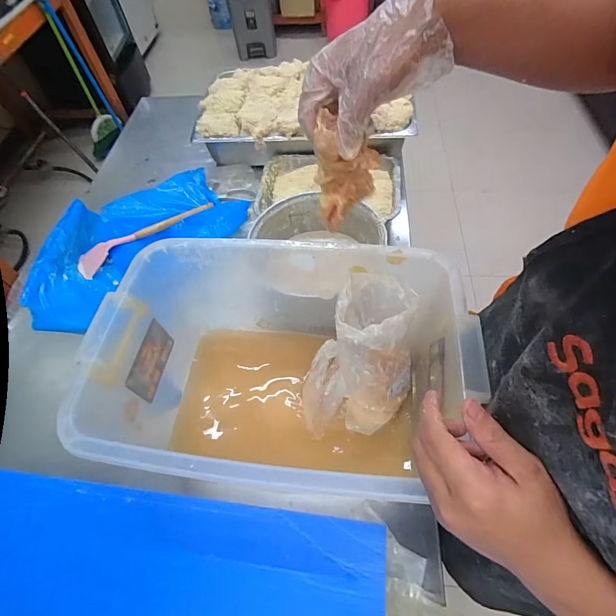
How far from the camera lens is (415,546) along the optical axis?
0.46 m

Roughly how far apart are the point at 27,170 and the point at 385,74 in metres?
2.48

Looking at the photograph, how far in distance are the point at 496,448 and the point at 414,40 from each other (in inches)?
12.99

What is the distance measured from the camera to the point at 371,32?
1.008ft

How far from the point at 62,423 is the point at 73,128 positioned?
248.8 centimetres

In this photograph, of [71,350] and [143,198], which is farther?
[143,198]

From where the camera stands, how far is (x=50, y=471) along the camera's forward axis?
48.5cm

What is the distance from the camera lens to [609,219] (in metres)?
0.20

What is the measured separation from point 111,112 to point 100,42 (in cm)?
36.5

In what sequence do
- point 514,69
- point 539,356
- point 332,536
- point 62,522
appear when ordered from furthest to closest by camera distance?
point 62,522 > point 332,536 > point 514,69 > point 539,356

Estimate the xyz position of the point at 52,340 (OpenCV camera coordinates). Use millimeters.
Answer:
(-476, 61, 670)

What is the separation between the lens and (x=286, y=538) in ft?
1.35

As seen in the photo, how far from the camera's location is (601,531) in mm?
217

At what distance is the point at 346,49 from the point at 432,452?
1.116 ft

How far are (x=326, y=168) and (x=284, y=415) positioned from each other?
1.234ft

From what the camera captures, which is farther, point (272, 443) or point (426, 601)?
point (272, 443)

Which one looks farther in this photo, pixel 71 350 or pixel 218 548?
pixel 71 350

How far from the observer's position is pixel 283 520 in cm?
42.2

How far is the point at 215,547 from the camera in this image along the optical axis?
0.42 m

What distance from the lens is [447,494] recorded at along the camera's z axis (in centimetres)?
25.0

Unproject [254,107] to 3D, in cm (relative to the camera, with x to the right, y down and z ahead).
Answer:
(-12.1, -45.8, 81.9)

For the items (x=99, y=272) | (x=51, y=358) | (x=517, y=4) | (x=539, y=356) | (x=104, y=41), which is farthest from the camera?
(x=104, y=41)

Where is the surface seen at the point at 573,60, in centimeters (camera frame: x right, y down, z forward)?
(24.9, -23.2, 33.7)
